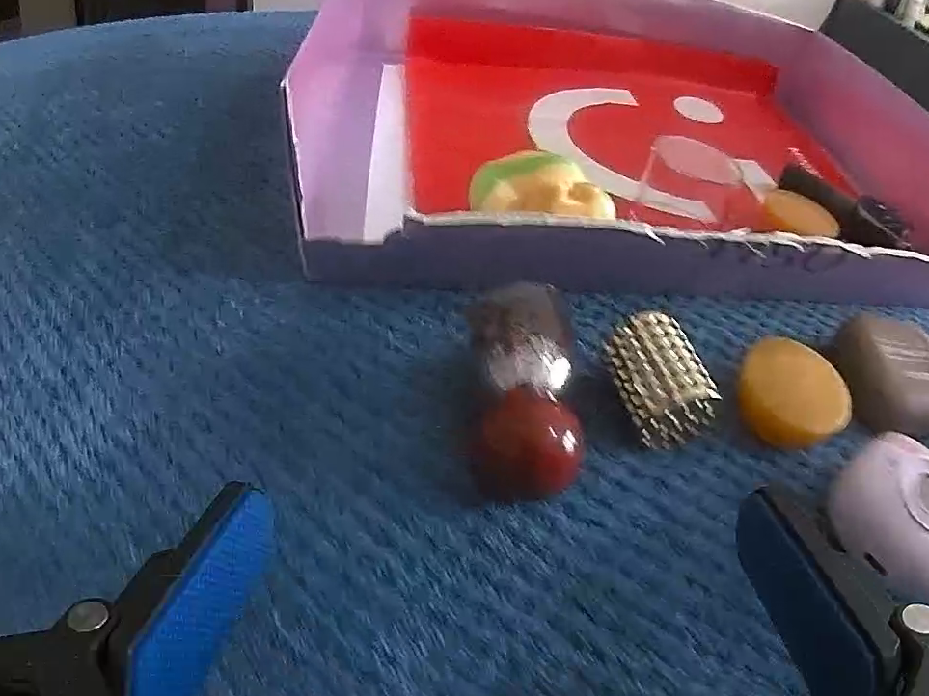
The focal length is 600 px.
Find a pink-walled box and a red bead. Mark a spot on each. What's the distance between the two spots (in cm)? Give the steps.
Pink-walled box: at (369, 246), depth: about 16.5 cm
Red bead: at (525, 450), depth: about 13.1 cm
Offset across the image: about 6.6 cm
Depth offset = 16.5 - 13.1 = 3.4 cm
Straight-line distance = sqrt(offset across the image^2 + depth offset^2) = sqrt(6.6^2 + 3.4^2) = 7.4 cm
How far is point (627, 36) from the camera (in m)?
0.341
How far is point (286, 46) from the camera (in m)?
0.335
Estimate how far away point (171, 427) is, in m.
0.139
